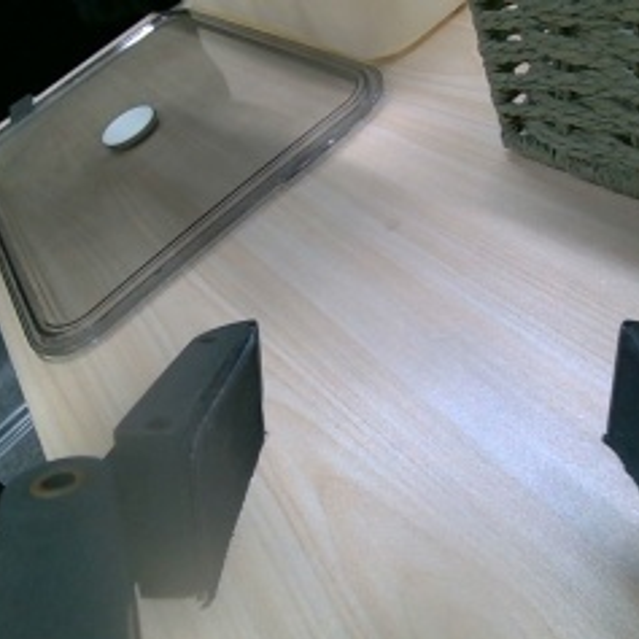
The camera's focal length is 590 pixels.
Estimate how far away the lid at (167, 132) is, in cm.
33.2
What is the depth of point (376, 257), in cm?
21.1
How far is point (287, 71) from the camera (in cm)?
32.7
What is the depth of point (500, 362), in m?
0.167
